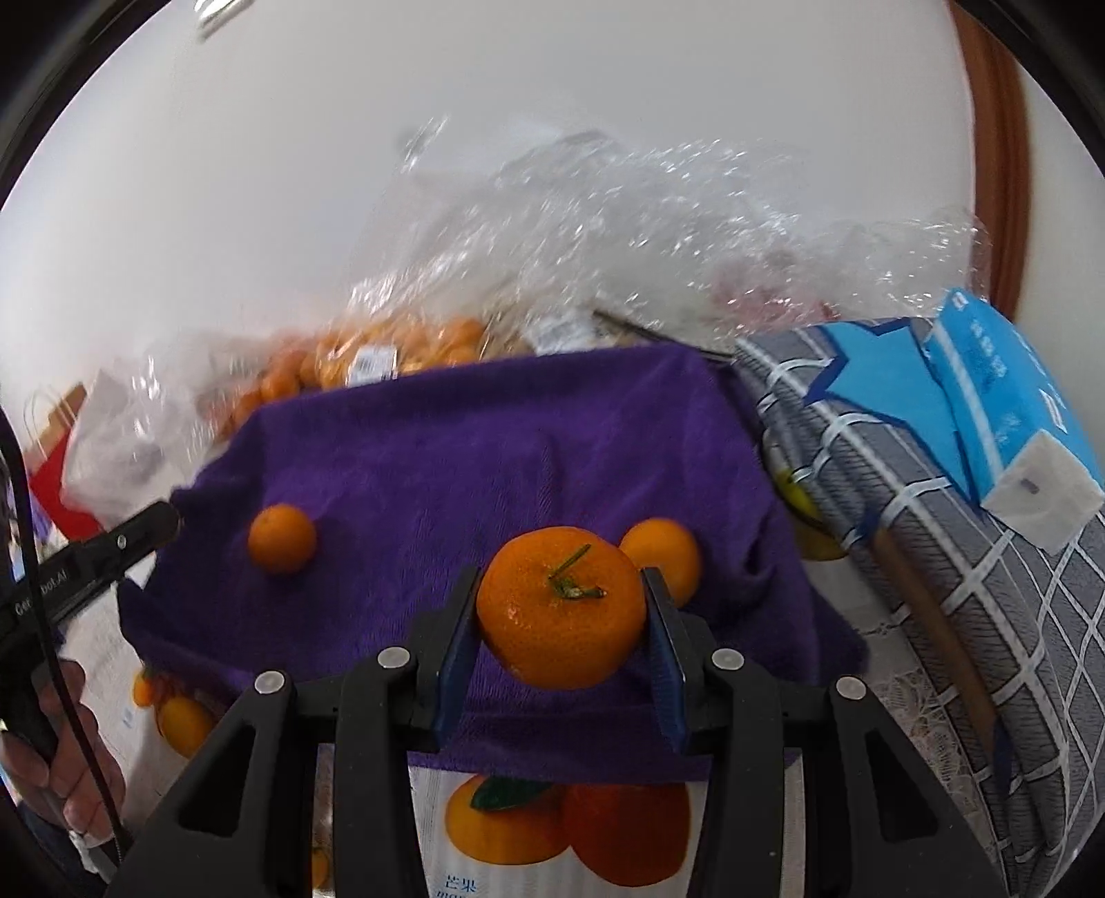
<question>Leaving out the nearer of the oval orange fruit seen at (x=282, y=543) and the large stemmed mandarin seen at (x=561, y=597) to the camera, is the large stemmed mandarin seen at (x=561, y=597) the one left?
a. no
b. yes</question>
<answer>a</answer>
<question>In a left-to-right scan of the image, is the oval orange fruit seen at (x=282, y=543) met after or before the midpoint?
a. after
b. before</question>
<answer>b</answer>
<question>Which side of the oval orange fruit seen at (x=282, y=543), right or left from the camera's view, is nearer to the large stemmed mandarin seen at (x=561, y=597) for a hand to reach in?
a. right
b. left</question>
<answer>a</answer>
